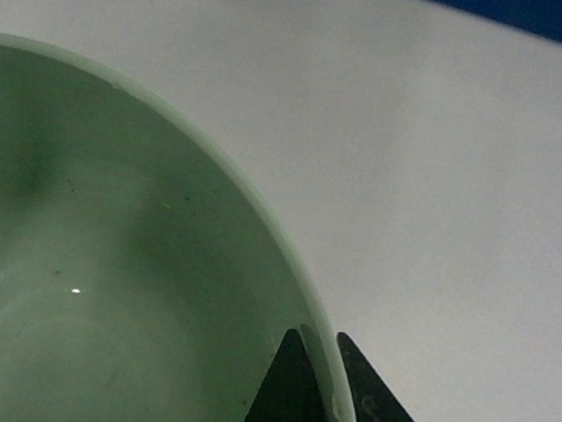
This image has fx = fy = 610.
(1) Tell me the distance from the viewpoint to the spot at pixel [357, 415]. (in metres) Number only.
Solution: 0.077
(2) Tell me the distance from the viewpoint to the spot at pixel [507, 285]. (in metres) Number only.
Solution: 0.247
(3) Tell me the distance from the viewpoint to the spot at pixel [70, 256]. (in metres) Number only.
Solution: 0.124
